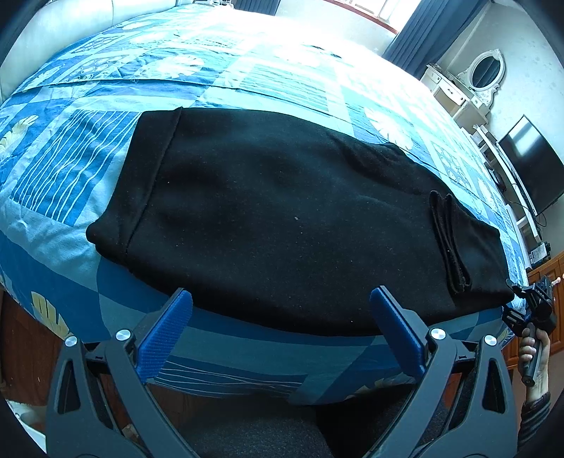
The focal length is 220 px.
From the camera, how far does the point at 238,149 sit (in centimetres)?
16.0

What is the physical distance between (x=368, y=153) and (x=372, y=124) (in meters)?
0.161

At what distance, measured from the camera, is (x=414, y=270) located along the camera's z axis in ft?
0.581

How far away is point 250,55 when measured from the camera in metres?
0.358

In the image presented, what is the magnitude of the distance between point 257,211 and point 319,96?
0.291 metres

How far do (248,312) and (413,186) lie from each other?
245 millimetres

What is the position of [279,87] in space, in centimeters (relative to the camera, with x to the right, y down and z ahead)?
(-0.4, -22.5, 29.8)

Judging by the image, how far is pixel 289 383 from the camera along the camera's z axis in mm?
166

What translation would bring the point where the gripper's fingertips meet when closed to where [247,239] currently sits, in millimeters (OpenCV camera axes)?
(-21, -27, 3)

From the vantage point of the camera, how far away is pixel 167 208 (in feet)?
0.431

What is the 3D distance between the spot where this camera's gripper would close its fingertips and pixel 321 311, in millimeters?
30

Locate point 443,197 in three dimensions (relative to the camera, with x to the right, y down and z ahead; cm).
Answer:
(23.6, -4.4, 25.0)

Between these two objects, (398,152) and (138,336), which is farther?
(398,152)

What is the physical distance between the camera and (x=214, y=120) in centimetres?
17.2

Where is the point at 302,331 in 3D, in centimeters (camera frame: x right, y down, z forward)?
(1.4, 6.8, 13.0)

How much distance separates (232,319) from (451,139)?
0.862 m

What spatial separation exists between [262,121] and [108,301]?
201 millimetres

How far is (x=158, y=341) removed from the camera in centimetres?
6.7

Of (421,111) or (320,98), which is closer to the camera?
(320,98)

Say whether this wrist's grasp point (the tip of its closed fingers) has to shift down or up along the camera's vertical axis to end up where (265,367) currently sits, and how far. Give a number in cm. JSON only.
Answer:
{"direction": "down", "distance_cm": 8.0}

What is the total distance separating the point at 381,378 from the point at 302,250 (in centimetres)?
19.7

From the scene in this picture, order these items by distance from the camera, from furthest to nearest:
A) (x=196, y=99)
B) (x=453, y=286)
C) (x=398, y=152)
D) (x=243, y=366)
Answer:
1. (x=398, y=152)
2. (x=196, y=99)
3. (x=453, y=286)
4. (x=243, y=366)

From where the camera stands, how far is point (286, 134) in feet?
0.608

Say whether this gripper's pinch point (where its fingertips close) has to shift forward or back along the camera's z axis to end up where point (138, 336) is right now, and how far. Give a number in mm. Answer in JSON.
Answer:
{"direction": "back", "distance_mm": 69}

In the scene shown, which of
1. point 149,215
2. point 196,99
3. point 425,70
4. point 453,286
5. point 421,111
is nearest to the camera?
point 149,215

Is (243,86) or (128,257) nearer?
(128,257)

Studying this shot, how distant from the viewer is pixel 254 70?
1.035 feet
